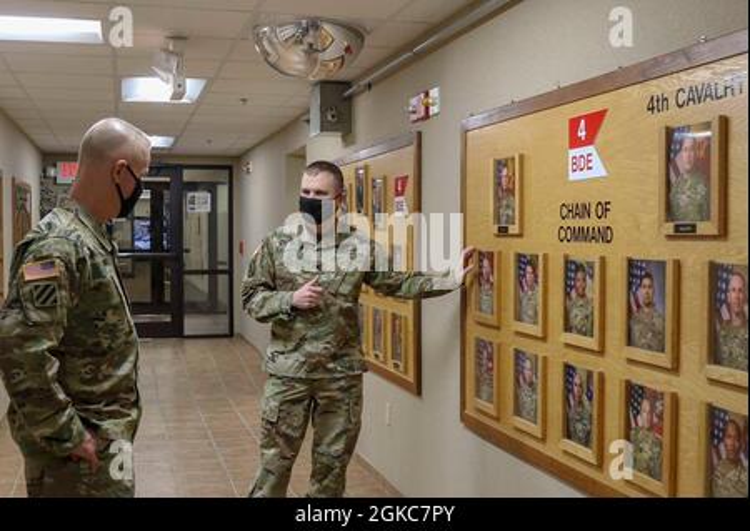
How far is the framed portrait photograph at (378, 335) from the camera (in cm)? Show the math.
Endpoints: (378, 308), (379, 362)
Real span ≈ 31.1 cm
Apparent span = sqrt((379 - 378)^2 + (362 - 308)^2) = 54 px
Focal length ≈ 790 px
Distance = focal length * real span / apparent span = 790 * 31.1 / 54 = 455.0 cm
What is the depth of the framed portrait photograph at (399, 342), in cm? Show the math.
Endpoints: (398, 313), (398, 371)
Real span ≈ 30.5 cm
Apparent span = 371 - 313 = 58 px
Distance = focal length * real span / apparent span = 790 * 30.5 / 58 = 415.4 cm
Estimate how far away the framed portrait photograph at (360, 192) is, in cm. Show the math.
Endpoints: (360, 165), (360, 213)
Real span ≈ 28.2 cm
Apparent span = 213 - 165 = 48 px
Distance = focal length * real span / apparent span = 790 * 28.2 / 48 = 464.1 cm
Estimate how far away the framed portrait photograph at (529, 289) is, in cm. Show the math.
Endpoints: (529, 252), (529, 335)
Real span ≈ 29.0 cm
Apparent span = 335 - 252 = 83 px
Distance = focal length * real span / apparent span = 790 * 29.0 / 83 = 276.0 cm
